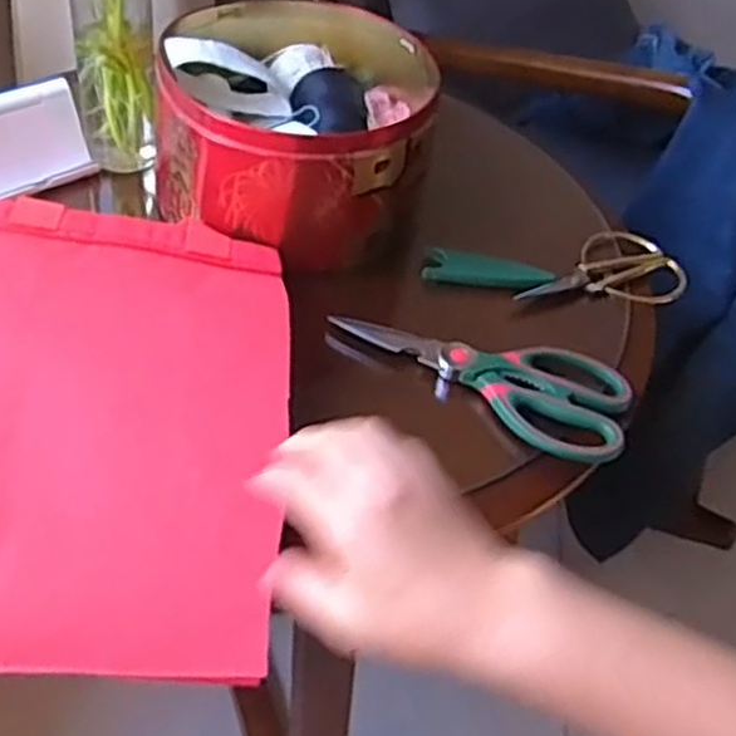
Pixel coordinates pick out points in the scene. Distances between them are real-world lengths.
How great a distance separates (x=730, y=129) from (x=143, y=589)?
67.3 cm

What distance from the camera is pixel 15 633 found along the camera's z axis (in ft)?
1.442

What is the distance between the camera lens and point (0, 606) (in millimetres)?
440

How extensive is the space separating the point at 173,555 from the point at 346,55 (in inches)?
18.47

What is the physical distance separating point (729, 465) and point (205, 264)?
998 millimetres

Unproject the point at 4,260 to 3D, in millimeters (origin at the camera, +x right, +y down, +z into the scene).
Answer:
(-212, -64, 503)

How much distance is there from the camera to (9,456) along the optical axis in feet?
1.522

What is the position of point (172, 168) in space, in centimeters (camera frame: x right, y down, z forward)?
(-13.8, -14.1, 60.5)

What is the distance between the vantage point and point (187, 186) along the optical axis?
603 mm

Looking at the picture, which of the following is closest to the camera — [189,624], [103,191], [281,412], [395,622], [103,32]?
[395,622]

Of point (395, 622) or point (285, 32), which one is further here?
point (285, 32)

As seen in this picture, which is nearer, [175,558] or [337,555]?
[337,555]

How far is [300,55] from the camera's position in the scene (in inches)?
27.13

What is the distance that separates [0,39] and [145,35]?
0.367m

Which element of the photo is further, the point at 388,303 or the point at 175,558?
the point at 388,303

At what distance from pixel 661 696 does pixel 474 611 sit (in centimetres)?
7.7

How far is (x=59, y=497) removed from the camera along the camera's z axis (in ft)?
1.524

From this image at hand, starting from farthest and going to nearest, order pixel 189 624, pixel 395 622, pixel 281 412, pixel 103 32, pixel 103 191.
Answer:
1. pixel 103 191
2. pixel 103 32
3. pixel 281 412
4. pixel 189 624
5. pixel 395 622

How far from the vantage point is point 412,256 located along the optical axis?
645 mm

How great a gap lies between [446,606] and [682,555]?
1.030 m

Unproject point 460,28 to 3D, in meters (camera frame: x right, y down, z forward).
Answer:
(0.124, -0.464, 1.164)

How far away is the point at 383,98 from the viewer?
71.3cm

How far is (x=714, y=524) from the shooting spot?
42.27 inches
